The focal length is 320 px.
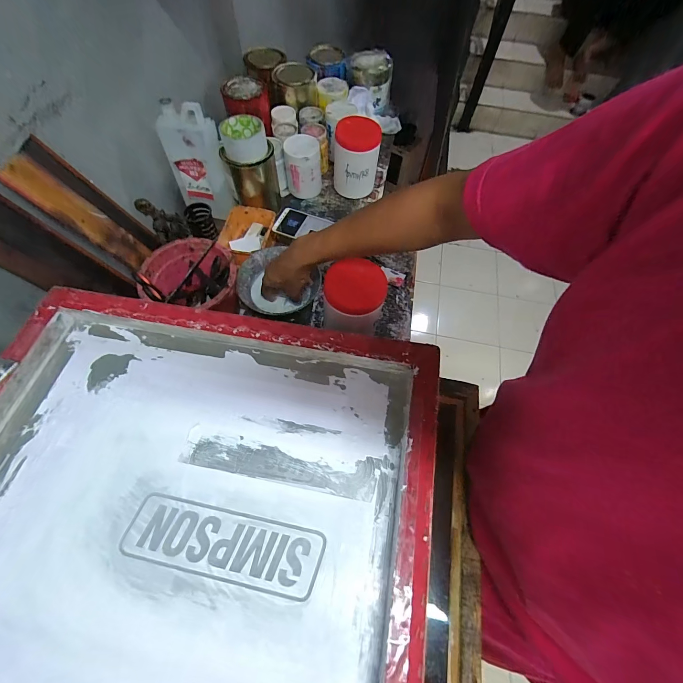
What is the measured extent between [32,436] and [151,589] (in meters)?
0.219

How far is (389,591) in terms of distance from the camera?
0.288 m

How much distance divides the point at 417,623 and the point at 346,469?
135 millimetres

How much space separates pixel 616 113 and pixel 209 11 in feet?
3.157

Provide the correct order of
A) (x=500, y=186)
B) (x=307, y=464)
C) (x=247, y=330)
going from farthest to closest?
(x=247, y=330), (x=307, y=464), (x=500, y=186)

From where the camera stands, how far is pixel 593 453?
187 mm

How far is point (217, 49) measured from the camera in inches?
31.27

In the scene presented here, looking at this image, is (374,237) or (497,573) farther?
(374,237)

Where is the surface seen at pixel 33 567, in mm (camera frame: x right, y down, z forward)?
(-291, 214, 299)

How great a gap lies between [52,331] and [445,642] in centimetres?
56.4

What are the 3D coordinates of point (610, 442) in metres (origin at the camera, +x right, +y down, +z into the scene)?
(0.150, 0.056, 0.176)

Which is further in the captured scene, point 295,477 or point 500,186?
point 295,477

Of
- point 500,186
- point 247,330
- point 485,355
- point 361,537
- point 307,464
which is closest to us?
point 500,186

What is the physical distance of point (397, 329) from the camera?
63.6cm

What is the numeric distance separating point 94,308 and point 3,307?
0.206 meters

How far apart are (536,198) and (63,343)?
1.801 ft

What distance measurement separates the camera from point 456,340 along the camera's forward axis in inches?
59.10

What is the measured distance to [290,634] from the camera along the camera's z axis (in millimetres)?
277

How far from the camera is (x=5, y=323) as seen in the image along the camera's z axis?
1.549 ft

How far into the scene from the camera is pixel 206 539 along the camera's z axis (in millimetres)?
309

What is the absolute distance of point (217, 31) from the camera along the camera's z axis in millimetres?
777

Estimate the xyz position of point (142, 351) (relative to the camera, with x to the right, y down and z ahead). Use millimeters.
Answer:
(-255, 12, 404)
